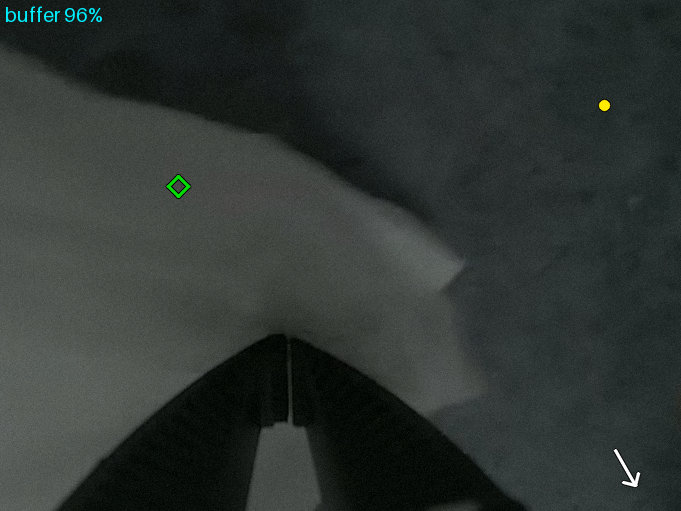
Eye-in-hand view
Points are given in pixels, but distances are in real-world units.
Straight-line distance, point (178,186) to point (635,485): 0.163 metres.
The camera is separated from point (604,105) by 0.111 metres.
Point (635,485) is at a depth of 0.178 metres.
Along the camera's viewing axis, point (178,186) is 0.113 metres out.
